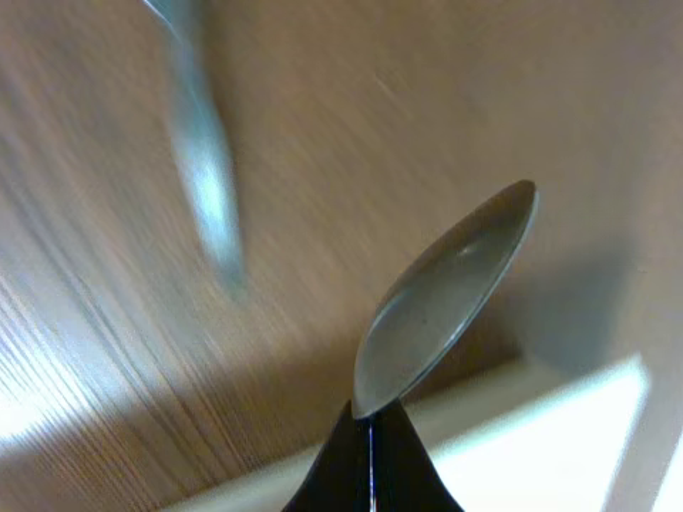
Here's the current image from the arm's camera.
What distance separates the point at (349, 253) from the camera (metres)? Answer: 0.189
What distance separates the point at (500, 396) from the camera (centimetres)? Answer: 24.1
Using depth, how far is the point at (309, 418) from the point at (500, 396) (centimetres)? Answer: 10.1
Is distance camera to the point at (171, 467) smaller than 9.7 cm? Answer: No
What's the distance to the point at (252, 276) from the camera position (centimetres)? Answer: 17.8
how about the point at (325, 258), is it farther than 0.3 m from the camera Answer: No
